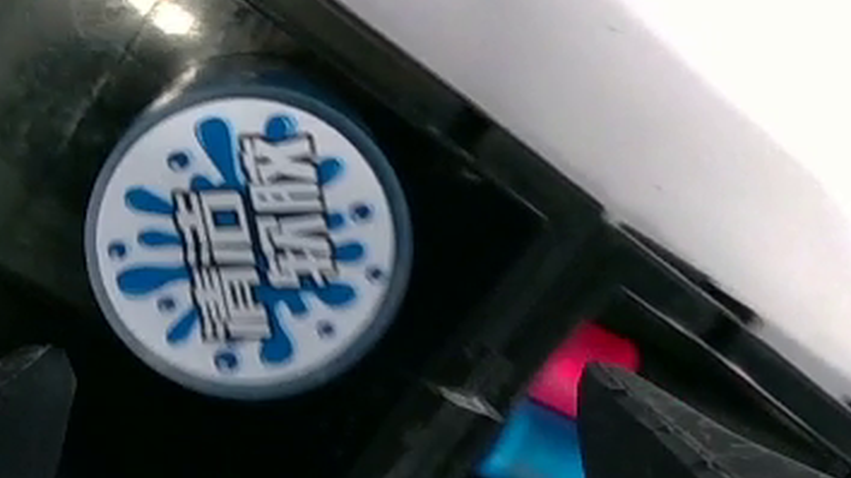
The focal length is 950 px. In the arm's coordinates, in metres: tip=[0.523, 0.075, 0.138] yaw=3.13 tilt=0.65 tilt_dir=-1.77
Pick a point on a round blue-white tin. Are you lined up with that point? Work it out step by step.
Round blue-white tin: at (246, 236)
Where the gripper would land if it went straight down: (297, 302)
Gap right in the image ≈ -0.010 m
Gap up in the image ≈ 0.014 m
Image right, in the arm's axes = (cos(yaw), sin(yaw)) = (cos(3.13), sin(3.13)) = (-1.000, 0.012)
Image up, in the arm's axes = (-sin(yaw), cos(yaw)) = (-0.012, -1.000)
Move = gap right * image right + gap up * image up = -0.010 * (-1.000, 0.012) + 0.014 * (-0.012, -1.000) = (0.010, -0.014) m
Target = tip + move = (0.523, 0.075) + (0.010, -0.014) = (0.533, 0.061) m
Distance to move = sqrt(0.010^2 + (-0.014)^2) = 0.017 m
Lined up (within 0.02 m)? 0.017 < 0.02, so yes
